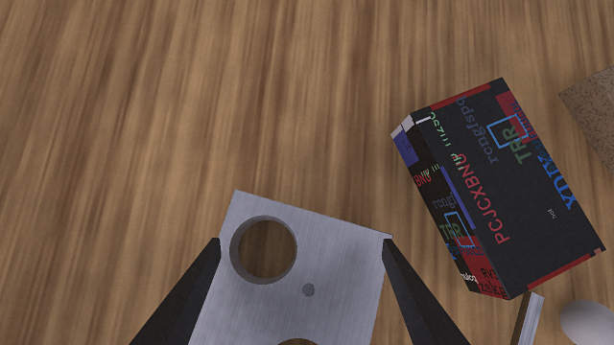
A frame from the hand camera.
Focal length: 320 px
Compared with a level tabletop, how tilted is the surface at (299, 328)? 0°
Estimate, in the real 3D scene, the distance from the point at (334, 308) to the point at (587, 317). 143 mm
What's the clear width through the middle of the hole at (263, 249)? 35 mm
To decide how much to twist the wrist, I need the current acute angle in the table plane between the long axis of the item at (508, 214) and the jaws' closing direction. 66°
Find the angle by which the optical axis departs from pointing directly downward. 14°
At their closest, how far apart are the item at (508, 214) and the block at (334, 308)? 39 mm
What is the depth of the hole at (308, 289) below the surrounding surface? 5 mm
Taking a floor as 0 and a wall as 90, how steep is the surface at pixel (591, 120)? 90°
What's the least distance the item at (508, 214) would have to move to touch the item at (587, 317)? 27 mm
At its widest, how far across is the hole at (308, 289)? 7 mm
